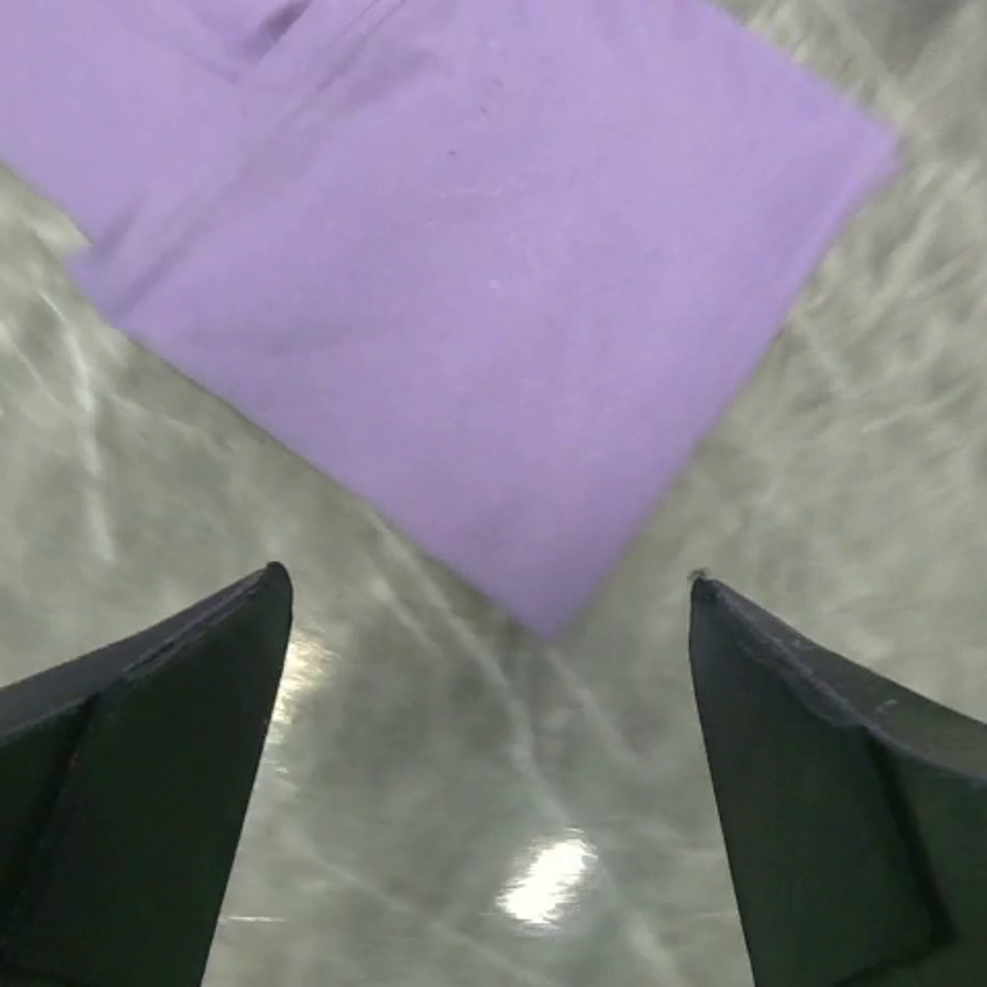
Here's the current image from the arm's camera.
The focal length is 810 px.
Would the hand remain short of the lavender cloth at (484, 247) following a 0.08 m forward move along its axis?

yes

